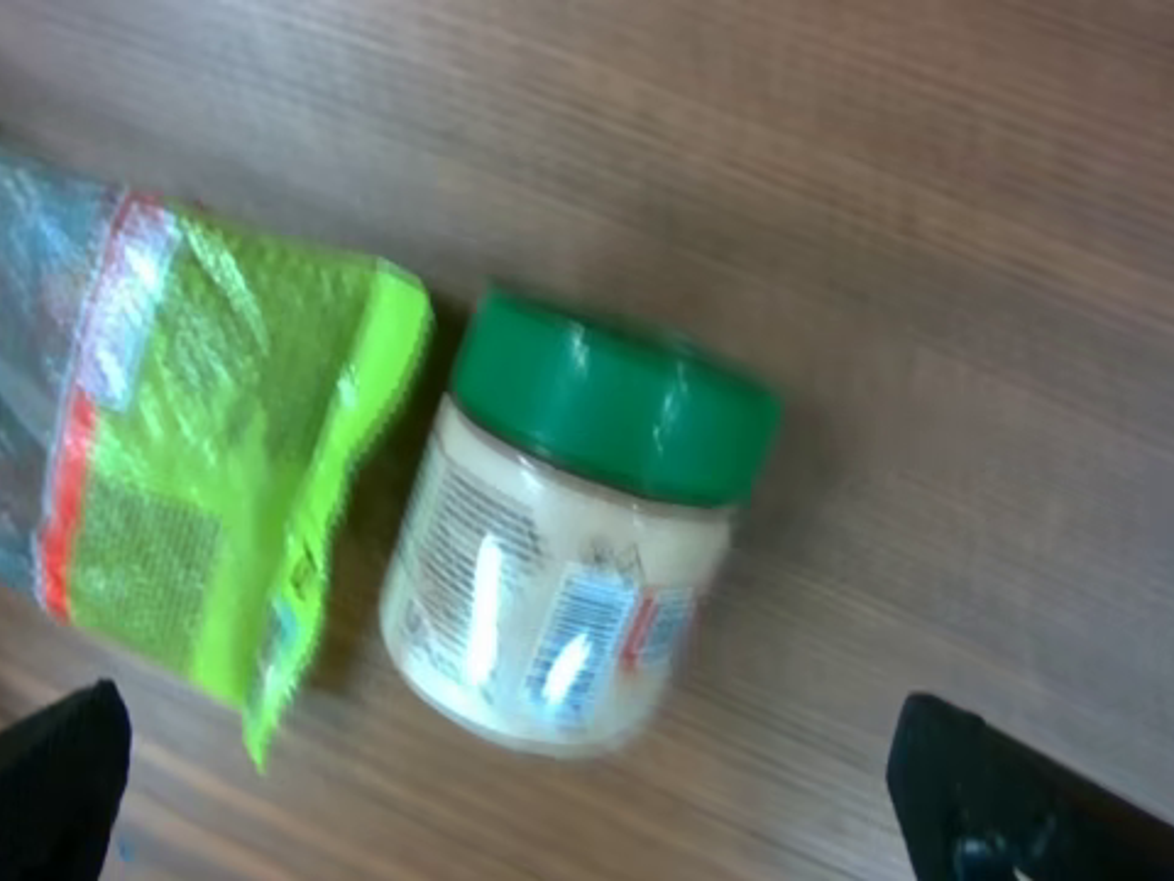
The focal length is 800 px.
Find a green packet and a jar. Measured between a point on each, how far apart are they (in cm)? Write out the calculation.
Green packet: pixel (106, 424), depth ~ 20.4 cm
Jar: pixel (605, 431), depth ~ 14.2 cm
Offset in the image plane ~ 12.1 cm
Depth offset = 20.4 - 14.2 = 6.2 cm
Total distance = sqrt(offset in the image plane**2 + depth offset**2) = sqrt(12.1**2 + 6.2**2) = 13.6 cm
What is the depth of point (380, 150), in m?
0.207
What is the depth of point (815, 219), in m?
0.188
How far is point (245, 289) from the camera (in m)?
0.195
